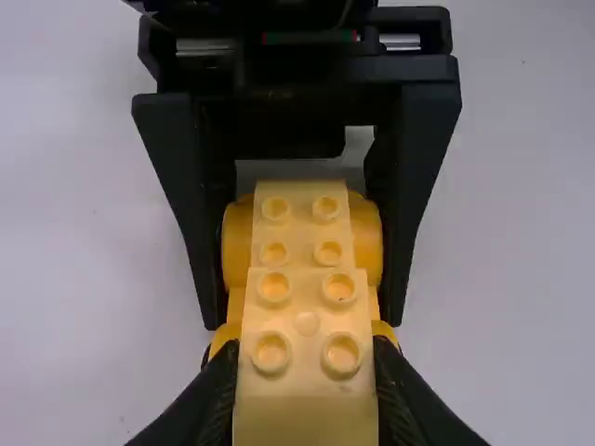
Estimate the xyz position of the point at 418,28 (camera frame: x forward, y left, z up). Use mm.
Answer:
(115, -36, 63)

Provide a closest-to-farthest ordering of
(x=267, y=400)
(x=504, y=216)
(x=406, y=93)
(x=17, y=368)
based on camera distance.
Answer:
(x=267, y=400)
(x=406, y=93)
(x=17, y=368)
(x=504, y=216)

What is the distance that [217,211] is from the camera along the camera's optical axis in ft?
0.410

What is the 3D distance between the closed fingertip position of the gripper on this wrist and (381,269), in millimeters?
43

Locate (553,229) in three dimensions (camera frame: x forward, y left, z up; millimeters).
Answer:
(164, -113, -1)

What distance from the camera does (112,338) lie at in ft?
0.447

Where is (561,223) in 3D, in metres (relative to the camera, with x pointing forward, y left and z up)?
(0.166, -0.118, 0.001)

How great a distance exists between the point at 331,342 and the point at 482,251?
0.103 meters

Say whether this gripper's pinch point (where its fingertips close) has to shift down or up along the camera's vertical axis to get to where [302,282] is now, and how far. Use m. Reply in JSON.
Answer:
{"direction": "up", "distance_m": 0.019}

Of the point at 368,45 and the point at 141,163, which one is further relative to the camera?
the point at 141,163

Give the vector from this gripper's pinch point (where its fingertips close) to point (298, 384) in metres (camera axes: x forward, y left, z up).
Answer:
(-0.013, 0.002, -0.001)

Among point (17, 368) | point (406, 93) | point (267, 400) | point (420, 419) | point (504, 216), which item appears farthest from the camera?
point (504, 216)

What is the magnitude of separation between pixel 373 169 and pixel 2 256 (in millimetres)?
161

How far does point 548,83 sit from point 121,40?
0.906 ft

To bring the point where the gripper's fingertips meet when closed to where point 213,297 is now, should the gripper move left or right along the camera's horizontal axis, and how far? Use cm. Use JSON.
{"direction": "left", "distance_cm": 3.1}

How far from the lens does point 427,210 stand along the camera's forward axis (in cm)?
16.9

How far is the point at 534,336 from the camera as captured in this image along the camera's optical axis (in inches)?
5.44

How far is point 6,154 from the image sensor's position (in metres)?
0.185

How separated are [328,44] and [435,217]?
0.311ft

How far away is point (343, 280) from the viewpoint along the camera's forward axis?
99mm

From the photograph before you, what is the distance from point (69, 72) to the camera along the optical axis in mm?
222

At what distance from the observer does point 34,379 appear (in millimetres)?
128

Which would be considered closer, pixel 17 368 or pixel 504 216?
pixel 17 368

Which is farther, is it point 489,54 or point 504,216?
point 489,54

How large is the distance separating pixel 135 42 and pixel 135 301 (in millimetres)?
186

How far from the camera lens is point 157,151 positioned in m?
0.109
